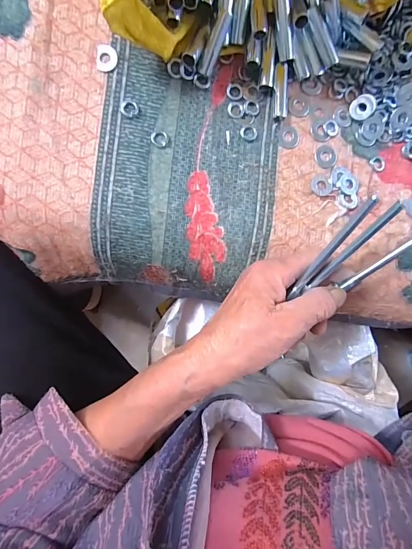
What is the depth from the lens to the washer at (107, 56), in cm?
24.6
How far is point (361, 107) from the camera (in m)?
0.27
